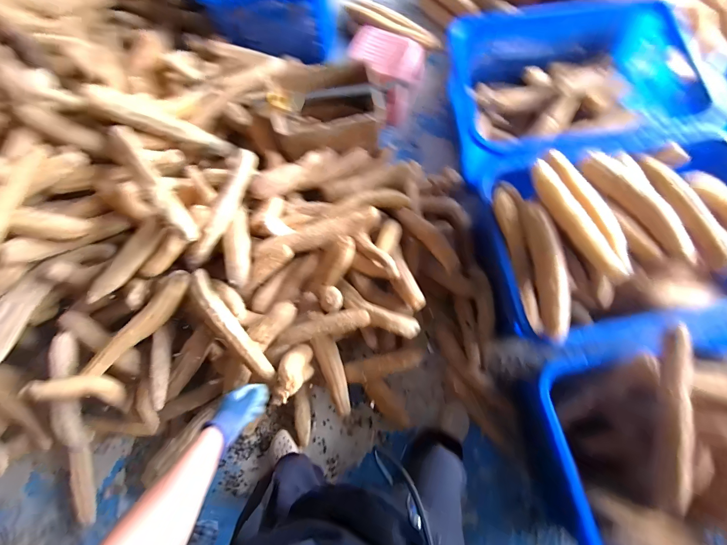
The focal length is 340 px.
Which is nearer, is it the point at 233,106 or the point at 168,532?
the point at 168,532

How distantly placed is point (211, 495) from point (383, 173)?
1354mm

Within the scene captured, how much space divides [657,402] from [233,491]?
4.514 feet

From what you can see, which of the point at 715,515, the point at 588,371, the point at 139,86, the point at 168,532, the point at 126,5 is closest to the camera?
the point at 168,532

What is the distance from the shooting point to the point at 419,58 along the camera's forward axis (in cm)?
151.7

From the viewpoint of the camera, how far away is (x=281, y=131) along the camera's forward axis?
4.435 ft

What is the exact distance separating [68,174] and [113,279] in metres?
0.403

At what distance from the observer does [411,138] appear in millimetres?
1614

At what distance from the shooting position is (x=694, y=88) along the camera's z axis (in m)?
1.249

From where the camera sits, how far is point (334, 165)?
4.707ft

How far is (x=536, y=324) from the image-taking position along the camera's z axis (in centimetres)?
104.0

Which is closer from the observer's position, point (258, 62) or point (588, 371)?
point (588, 371)

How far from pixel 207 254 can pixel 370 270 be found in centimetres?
55.4

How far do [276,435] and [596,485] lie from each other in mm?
1041

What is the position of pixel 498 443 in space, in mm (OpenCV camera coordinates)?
(472, 599, 1199)

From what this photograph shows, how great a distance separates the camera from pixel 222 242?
1.154 metres

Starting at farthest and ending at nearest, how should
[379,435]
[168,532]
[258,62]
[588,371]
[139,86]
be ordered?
1. [258,62]
2. [139,86]
3. [379,435]
4. [588,371]
5. [168,532]

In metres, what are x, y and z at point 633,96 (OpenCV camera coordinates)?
(1.079, -0.705, 1.375)

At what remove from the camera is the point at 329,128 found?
141.0cm

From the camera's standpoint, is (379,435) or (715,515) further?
(379,435)

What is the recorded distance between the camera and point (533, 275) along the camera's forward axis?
100.6 centimetres

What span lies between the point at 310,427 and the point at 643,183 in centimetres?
133.0

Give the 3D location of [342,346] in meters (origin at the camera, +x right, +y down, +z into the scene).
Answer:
(-0.086, 0.302, 1.405)
